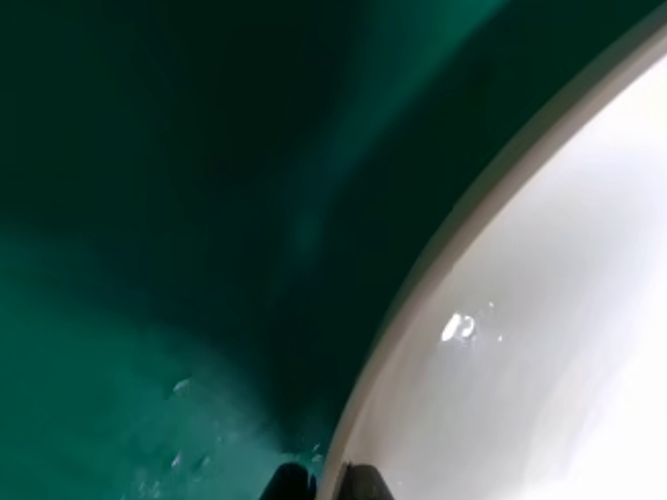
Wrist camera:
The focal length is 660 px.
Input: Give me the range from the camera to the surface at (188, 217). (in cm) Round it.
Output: It's 8 centimetres away.
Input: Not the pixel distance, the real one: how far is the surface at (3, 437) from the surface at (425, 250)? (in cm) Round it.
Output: roughly 7 centimetres
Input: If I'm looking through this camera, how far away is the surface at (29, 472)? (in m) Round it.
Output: Its depth is about 0.10 metres.
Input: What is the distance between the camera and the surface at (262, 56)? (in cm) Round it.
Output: The camera is 7 centimetres from the surface at (262, 56).
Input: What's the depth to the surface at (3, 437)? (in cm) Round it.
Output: I'd say 10 centimetres.
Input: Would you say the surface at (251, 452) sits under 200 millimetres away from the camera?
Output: Yes.
